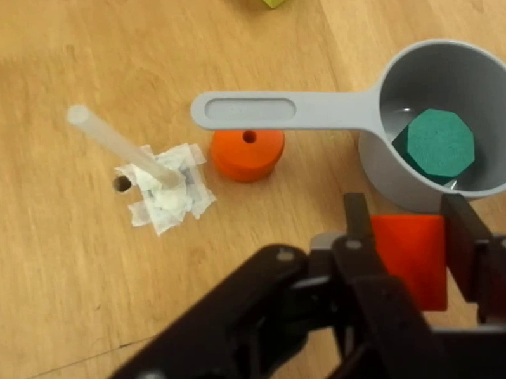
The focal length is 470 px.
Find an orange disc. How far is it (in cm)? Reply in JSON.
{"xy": [244, 149], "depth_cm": 24.2}
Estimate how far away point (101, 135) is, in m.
0.169
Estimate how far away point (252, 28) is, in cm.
29.0
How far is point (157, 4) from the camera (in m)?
0.283
